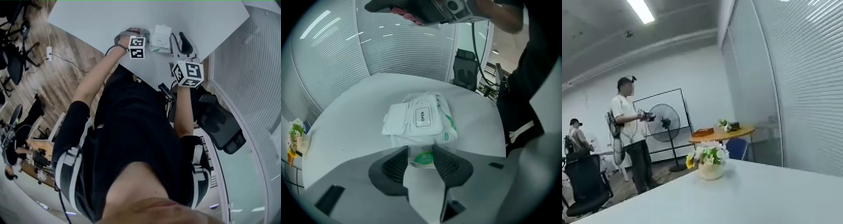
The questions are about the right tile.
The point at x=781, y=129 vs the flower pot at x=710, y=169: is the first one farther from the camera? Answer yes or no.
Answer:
Yes.
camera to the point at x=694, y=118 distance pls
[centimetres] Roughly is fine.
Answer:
407 centimetres.
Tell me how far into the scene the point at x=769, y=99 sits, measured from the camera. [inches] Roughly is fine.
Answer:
68 inches.
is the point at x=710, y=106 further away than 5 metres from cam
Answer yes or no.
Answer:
No.
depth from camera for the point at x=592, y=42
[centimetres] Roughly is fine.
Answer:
388 centimetres.
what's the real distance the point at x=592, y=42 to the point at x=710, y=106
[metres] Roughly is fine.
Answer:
3.71 metres.
